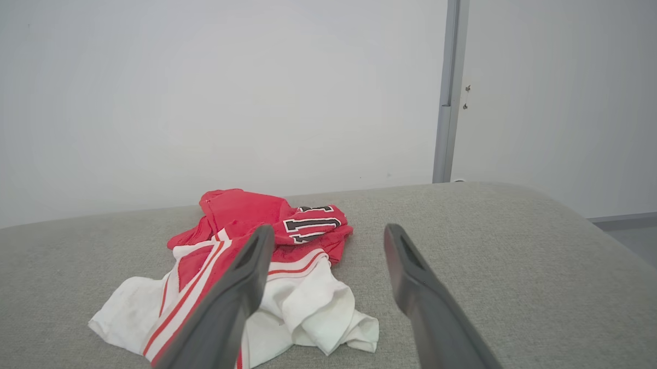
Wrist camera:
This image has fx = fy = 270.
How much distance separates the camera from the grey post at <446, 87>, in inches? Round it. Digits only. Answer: 24
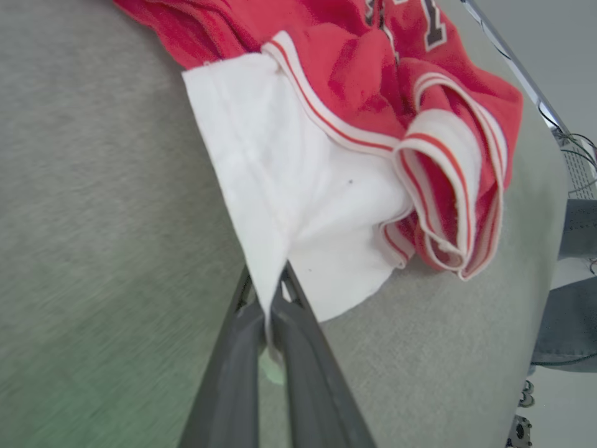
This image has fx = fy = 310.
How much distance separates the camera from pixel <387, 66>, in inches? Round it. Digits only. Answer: 8
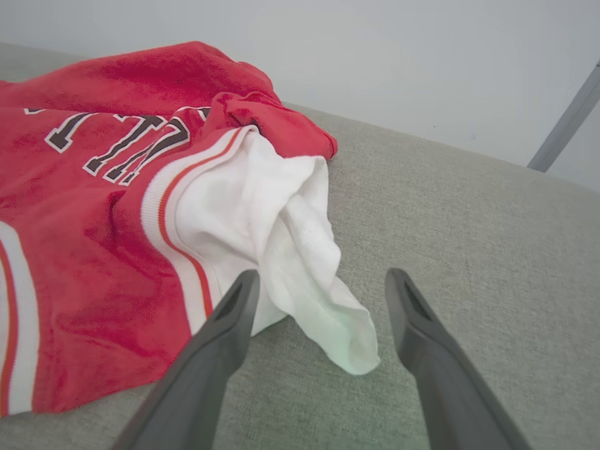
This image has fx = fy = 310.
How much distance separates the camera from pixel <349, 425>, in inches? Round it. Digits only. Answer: 5
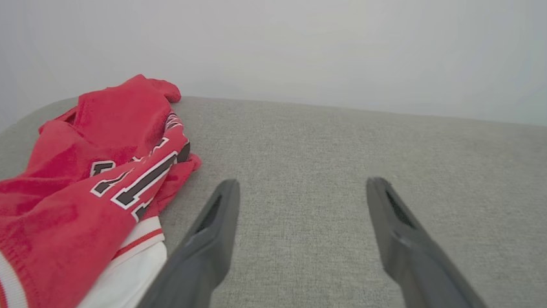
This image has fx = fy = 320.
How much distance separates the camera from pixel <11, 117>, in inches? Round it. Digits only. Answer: 25
